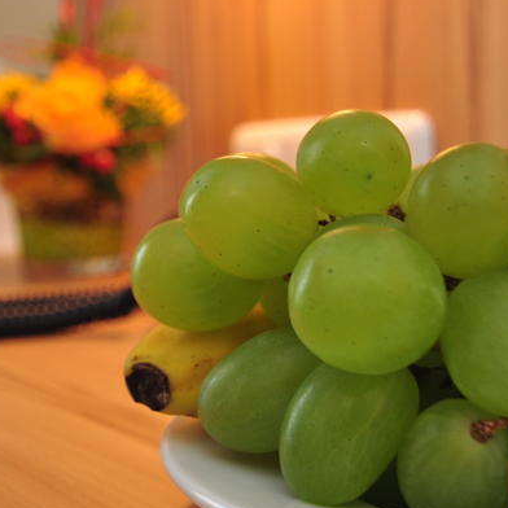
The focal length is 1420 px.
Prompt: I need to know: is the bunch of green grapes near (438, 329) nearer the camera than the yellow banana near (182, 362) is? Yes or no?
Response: yes

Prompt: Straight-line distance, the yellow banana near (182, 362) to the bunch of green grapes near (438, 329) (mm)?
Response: 53 mm

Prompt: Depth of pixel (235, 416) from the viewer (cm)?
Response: 23.9 cm

